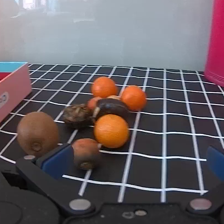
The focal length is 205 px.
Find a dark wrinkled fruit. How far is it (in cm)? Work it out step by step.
Pixel: (78, 116)
Edge pixels: (75, 104), (79, 128)
Size in pixels = √((79 − 75)² + (128 − 104)²) = 24 px
True size ≈ 3.2 cm
Distance from the camera = focal length × true size / size in pixels = 205 × 3.2 / 24 = 27.3 cm
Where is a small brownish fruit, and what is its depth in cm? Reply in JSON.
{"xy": [86, 153], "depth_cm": 19.3}
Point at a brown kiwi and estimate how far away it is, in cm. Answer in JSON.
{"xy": [37, 132], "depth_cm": 19.2}
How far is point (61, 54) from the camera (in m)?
0.537
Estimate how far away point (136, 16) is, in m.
0.480
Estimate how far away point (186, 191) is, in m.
0.183
